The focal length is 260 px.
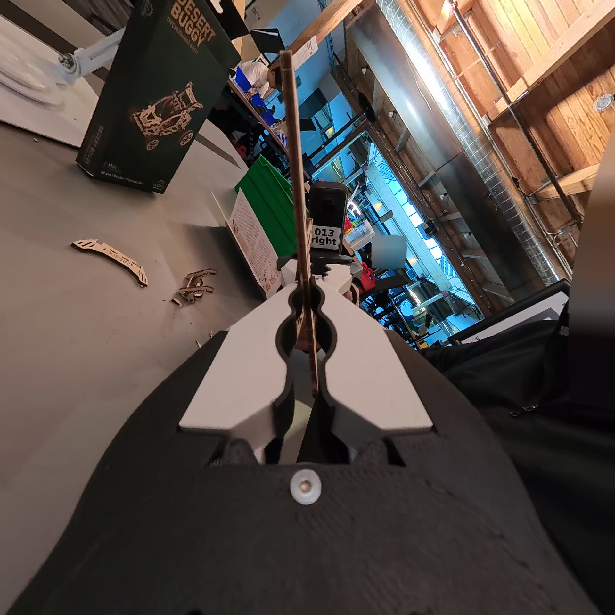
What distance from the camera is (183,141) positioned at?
0.981ft

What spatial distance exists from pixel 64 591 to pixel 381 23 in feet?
18.584

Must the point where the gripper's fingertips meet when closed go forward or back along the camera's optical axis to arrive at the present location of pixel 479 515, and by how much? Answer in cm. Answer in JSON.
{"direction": "back", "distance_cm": 10.6}

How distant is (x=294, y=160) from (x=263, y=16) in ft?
23.054

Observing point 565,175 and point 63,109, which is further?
point 565,175

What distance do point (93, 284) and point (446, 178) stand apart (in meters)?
4.872

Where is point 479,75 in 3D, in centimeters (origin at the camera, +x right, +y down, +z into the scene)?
(224.3, -303.3, 336.8)

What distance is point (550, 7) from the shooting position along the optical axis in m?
2.435

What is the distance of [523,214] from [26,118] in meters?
4.507

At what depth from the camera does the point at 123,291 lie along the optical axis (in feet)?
0.698

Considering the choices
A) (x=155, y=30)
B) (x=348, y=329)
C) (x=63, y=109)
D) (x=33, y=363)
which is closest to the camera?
(x=348, y=329)

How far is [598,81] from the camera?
242.9 centimetres

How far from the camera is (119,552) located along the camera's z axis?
0.041 meters

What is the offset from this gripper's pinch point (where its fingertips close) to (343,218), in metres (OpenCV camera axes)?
(0.043, -0.091, 0.156)

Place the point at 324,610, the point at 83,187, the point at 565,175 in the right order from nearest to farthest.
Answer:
the point at 324,610, the point at 83,187, the point at 565,175

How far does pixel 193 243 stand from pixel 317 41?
513.7cm

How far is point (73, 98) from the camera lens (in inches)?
11.56

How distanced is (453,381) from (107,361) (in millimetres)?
411

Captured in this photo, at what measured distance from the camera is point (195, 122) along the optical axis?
11.57 inches

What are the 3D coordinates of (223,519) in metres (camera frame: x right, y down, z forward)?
(-0.015, 0.037, 0.045)

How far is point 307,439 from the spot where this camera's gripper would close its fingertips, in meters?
0.234

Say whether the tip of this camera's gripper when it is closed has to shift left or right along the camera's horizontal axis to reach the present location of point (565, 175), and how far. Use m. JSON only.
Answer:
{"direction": "right", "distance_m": 3.281}

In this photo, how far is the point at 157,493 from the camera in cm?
4.8

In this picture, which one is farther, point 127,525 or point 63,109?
point 63,109

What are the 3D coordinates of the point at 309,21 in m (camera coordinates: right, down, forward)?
(0.046, -5.532, 4.993)

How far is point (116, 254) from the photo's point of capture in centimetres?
22.3
